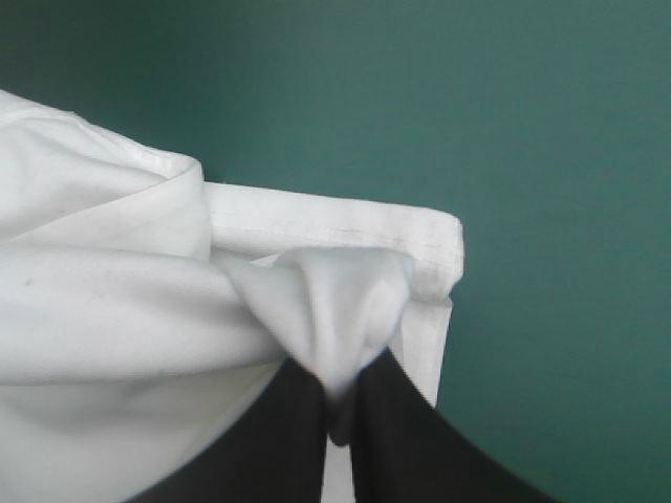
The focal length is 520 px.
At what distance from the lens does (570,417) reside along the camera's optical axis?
20.8 cm

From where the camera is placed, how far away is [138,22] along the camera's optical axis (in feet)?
0.74

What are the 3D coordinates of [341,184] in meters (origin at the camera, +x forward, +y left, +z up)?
(0.217, -0.003, 0.018)

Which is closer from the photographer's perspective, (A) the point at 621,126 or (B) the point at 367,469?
(B) the point at 367,469

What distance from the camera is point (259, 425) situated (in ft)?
0.26

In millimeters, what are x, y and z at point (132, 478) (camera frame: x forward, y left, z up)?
(193, 74, -93)

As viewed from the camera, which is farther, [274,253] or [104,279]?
[274,253]

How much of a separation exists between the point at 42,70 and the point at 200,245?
10.7cm

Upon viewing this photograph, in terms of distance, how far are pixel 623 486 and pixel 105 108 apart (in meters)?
0.26

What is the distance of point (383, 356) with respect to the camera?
102 millimetres

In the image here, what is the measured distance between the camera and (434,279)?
0.20 m

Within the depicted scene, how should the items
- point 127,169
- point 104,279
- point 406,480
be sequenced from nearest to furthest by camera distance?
1. point 406,480
2. point 104,279
3. point 127,169

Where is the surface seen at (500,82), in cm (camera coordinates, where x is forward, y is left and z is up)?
(21.7, -6.9, 6.0)

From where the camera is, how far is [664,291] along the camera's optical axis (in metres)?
0.21

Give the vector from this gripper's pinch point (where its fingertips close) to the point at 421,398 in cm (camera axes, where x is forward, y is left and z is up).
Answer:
(-3.5, -1.3, 0.3)

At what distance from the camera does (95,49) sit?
0.742 feet

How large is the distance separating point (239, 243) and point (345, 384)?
0.13 meters

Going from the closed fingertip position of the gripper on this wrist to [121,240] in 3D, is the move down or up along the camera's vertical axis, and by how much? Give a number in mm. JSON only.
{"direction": "up", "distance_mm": 27}

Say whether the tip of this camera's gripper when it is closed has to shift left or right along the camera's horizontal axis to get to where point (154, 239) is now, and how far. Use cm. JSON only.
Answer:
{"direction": "left", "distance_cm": 6.8}

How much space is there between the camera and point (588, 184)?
0.21 metres

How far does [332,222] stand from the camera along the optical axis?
21.1 cm

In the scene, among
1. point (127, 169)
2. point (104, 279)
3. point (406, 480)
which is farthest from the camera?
point (127, 169)

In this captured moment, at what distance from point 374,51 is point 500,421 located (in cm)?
16.1

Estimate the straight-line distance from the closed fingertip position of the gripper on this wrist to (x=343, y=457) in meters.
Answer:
0.10

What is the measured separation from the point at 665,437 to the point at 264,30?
233 mm

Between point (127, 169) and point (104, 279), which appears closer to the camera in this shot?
point (104, 279)

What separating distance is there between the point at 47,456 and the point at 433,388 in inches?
5.91
